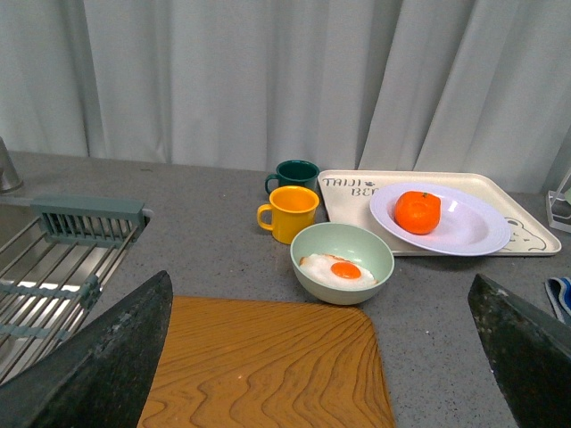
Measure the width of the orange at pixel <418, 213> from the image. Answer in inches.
2.9 in
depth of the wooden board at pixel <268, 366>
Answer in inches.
14.6 in
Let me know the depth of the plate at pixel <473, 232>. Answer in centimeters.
60.6 cm
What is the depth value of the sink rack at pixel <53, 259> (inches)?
23.9 in
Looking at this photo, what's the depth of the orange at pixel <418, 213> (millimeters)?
566 mm
